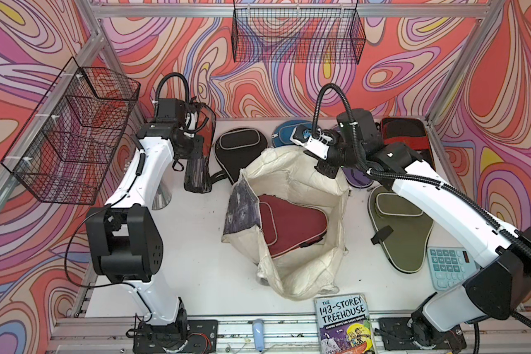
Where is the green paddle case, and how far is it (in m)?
(400, 226), 0.919 m
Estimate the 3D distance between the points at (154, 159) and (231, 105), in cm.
68.0
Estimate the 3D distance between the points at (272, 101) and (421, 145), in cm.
57.7
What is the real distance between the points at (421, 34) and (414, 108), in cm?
33.3
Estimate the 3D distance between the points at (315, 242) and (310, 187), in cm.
18.5
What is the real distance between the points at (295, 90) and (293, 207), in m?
0.467
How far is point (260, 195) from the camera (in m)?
0.947
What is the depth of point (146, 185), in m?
0.518
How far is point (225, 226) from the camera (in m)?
0.918
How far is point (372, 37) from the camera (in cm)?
100.5
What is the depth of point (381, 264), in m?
0.867
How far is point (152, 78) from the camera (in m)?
1.107
